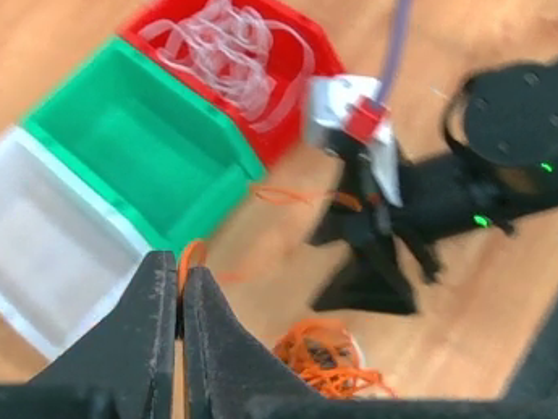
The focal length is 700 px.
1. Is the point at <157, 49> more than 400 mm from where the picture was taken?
Yes
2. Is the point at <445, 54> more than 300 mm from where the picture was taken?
Yes
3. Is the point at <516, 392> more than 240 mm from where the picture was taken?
Yes
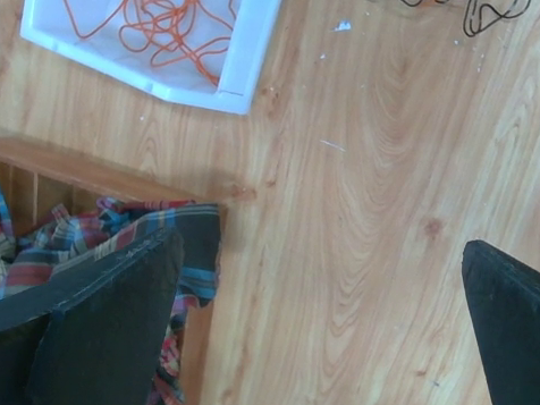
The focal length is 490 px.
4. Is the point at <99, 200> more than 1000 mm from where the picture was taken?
No
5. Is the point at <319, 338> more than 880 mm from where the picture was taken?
No
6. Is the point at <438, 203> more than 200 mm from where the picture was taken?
Yes
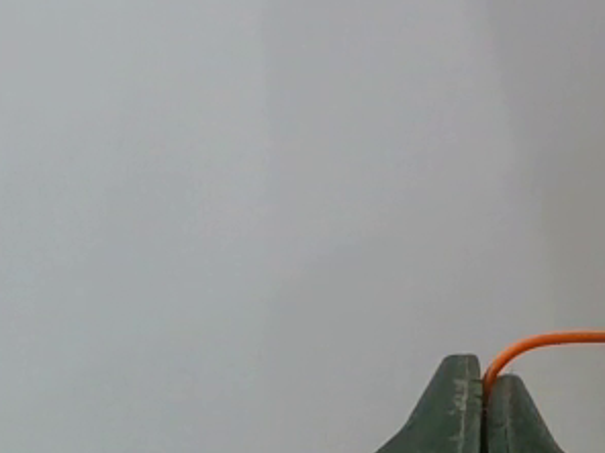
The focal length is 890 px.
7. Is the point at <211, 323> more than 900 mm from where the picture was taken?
No
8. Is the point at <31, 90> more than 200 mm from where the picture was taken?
Yes
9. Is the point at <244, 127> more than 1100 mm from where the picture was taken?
No
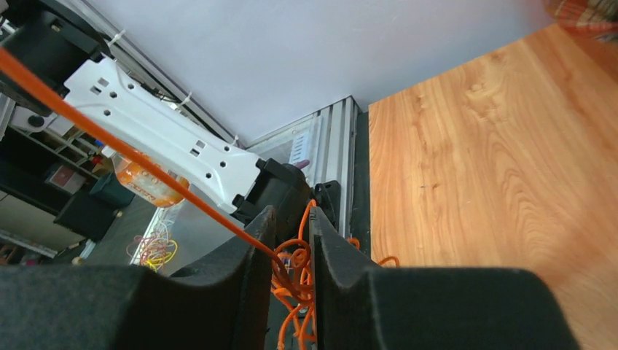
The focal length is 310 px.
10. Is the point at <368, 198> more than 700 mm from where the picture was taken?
No
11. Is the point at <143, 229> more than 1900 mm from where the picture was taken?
Yes
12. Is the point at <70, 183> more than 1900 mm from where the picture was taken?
Yes
